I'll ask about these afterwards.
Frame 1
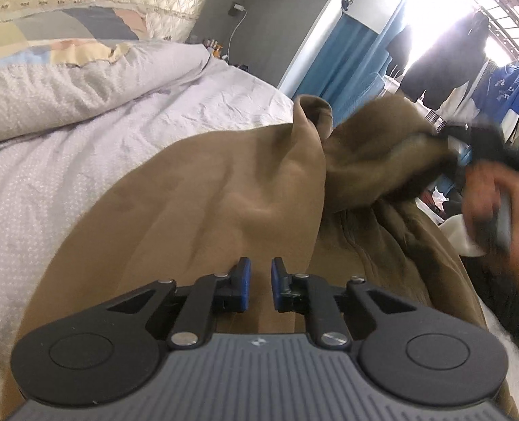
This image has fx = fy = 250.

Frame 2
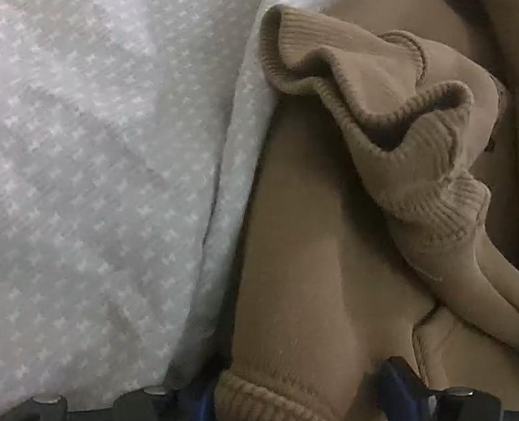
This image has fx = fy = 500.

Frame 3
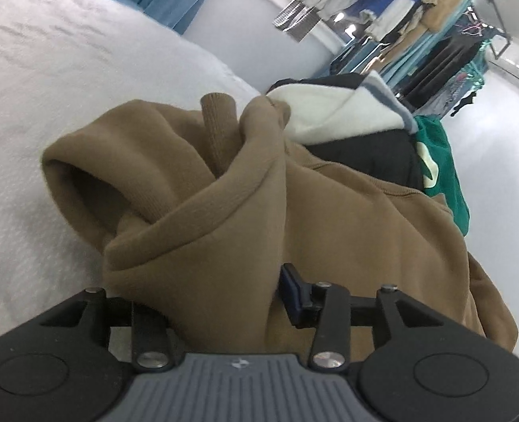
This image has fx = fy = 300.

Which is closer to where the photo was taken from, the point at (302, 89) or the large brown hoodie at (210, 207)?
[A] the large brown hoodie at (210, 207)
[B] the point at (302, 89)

[A] the large brown hoodie at (210, 207)

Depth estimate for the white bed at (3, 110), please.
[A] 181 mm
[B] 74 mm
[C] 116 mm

[A] 181 mm

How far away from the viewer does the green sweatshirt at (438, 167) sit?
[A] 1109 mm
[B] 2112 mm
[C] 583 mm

[C] 583 mm

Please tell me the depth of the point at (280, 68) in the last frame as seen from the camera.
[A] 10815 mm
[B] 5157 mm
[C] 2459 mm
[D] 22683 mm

[C] 2459 mm

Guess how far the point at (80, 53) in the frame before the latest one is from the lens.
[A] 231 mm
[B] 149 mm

[B] 149 mm

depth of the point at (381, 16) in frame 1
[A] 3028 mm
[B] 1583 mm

[B] 1583 mm

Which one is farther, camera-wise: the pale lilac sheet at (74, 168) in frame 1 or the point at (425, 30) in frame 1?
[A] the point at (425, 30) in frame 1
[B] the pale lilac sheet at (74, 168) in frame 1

[A] the point at (425, 30) in frame 1

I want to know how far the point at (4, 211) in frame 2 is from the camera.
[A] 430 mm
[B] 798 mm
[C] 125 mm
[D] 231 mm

[C] 125 mm

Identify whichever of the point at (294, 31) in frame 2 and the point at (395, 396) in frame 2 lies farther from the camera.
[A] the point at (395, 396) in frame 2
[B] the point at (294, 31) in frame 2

[B] the point at (294, 31) in frame 2

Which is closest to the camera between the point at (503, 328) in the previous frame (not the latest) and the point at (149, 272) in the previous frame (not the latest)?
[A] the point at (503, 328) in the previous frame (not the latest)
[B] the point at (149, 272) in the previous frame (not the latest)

[B] the point at (149, 272) in the previous frame (not the latest)

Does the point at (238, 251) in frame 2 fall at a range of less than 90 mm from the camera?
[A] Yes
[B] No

[B] No

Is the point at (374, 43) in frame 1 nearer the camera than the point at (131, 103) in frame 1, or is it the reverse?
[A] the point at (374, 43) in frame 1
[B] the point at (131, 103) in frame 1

[B] the point at (131, 103) in frame 1

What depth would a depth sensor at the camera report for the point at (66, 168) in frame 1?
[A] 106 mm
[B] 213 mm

[B] 213 mm

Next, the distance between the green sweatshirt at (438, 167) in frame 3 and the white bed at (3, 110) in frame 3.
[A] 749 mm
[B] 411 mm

[A] 749 mm

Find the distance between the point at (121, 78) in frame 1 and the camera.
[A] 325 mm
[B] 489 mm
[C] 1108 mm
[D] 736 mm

[A] 325 mm

